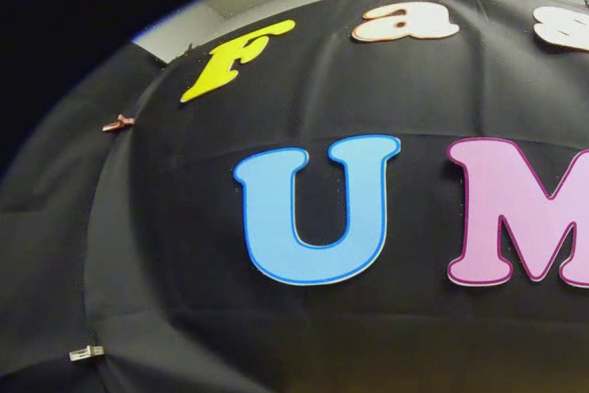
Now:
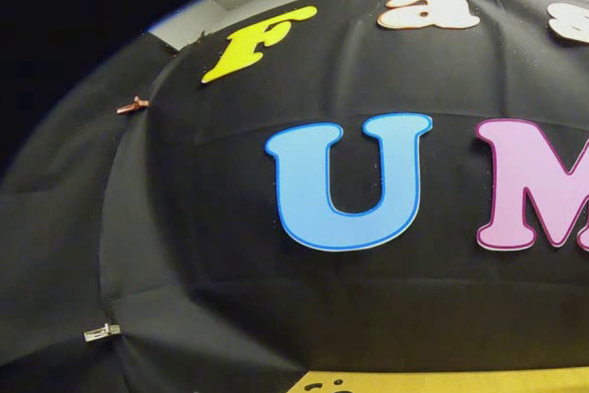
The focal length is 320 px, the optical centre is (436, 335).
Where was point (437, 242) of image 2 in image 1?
[406, 276]
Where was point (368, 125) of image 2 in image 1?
[333, 150]
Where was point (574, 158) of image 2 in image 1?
[557, 181]
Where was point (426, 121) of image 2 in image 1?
[394, 144]
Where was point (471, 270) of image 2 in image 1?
[443, 305]
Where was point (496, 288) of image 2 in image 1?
[470, 323]
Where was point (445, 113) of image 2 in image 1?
[416, 134]
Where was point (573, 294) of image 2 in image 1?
[555, 329]
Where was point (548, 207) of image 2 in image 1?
[526, 236]
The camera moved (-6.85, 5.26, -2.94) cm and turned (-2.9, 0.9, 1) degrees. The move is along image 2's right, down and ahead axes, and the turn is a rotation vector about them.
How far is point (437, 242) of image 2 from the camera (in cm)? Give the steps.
Match in image 1: (406, 276)
Lens distortion: too large to triangulate
Depth by eye ≈ 60.7 cm
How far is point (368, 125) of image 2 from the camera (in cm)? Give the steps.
Match in image 1: (333, 150)
Lens distortion: too large to triangulate
Depth by eye ≈ 49.1 cm
